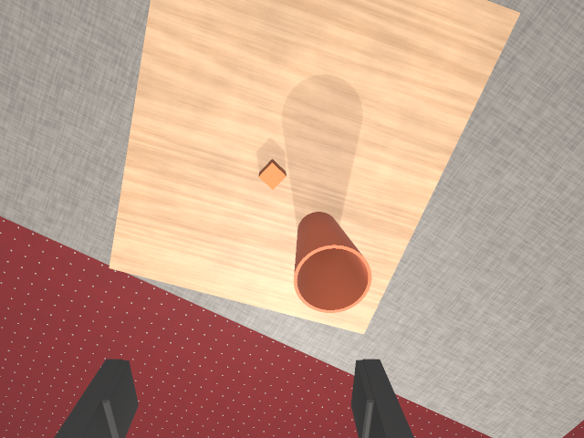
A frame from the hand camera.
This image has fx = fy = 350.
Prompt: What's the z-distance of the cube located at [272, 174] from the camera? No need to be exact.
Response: 36 cm.

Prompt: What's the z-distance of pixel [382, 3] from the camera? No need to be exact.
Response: 33 cm.

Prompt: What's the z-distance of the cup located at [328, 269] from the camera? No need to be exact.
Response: 37 cm.

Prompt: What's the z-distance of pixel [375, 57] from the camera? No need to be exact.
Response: 35 cm.

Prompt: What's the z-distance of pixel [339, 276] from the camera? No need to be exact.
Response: 36 cm.

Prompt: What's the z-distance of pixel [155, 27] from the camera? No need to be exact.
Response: 33 cm.

